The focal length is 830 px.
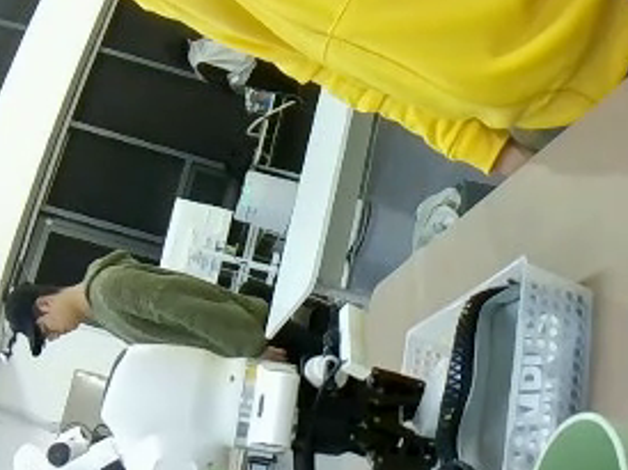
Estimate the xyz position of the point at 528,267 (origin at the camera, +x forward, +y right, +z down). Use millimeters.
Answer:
(661, 175, 26)

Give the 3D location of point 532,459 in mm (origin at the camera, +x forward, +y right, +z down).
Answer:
(609, 167, 175)

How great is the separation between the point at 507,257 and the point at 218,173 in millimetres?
5398

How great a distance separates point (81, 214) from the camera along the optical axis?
589.3cm

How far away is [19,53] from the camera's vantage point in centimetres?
570.5

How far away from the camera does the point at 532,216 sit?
845mm

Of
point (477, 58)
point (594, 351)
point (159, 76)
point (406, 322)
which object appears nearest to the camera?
point (594, 351)

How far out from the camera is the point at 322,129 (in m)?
2.50

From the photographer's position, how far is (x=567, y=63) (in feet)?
2.69

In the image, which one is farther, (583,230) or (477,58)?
(477,58)

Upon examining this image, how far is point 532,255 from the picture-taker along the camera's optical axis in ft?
2.69

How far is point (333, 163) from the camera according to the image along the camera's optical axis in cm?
218.5

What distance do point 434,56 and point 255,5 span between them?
201 mm

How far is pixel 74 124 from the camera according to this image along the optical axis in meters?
5.98

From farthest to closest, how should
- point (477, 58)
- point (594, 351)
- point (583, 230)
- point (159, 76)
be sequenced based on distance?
point (159, 76) > point (477, 58) > point (583, 230) > point (594, 351)

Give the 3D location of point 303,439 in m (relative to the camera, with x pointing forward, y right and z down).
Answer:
(0.740, -0.012, 0.185)

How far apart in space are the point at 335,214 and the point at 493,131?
3.719ft

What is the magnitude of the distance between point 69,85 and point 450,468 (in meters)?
5.63

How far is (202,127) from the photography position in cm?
620.8

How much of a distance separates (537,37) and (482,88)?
0.276ft

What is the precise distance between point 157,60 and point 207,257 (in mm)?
2010
